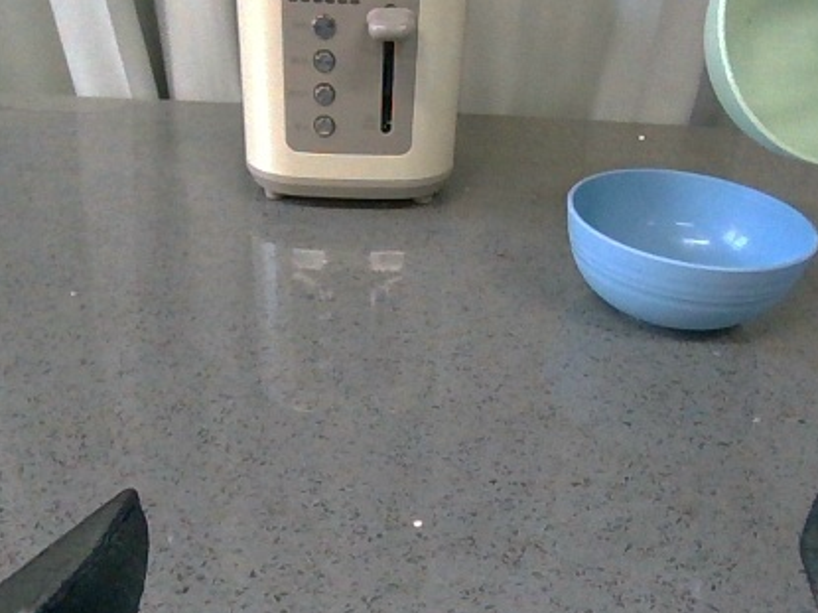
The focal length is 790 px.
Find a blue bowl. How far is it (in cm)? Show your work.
Position in the image: (690, 274)
Opposite edges: (568, 230), (801, 272)
Size in pixels = √((801 - 568)² + (272 - 230)²) = 237 px
Physical size ≈ 11.7 cm
Depth = focal length × physical size / size in pixels = 790 × 11.7 / 237 = 39.0 cm
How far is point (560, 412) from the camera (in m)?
0.370
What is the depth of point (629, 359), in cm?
41.0
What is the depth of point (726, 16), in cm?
41.5
